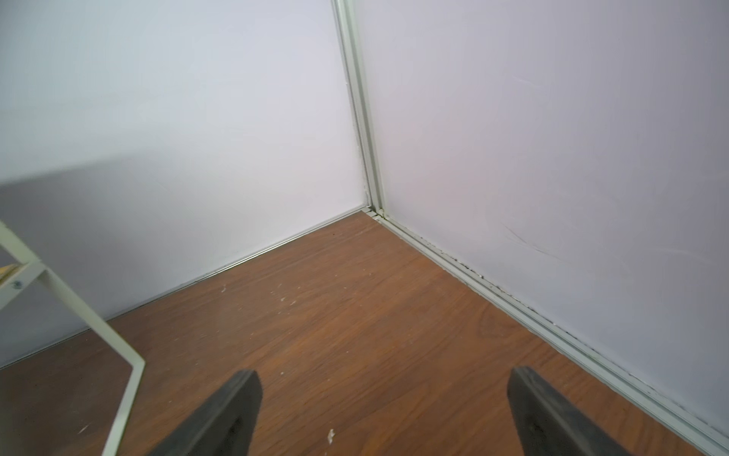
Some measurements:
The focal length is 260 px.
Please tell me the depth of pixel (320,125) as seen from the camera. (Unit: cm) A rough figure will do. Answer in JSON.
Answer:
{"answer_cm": 53}
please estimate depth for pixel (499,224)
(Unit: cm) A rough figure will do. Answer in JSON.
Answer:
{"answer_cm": 36}
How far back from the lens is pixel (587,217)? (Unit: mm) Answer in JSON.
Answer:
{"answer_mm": 259}
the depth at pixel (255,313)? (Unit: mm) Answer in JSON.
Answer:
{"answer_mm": 395}
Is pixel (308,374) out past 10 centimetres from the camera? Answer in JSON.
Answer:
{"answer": true}
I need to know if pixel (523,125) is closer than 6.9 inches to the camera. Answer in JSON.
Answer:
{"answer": false}
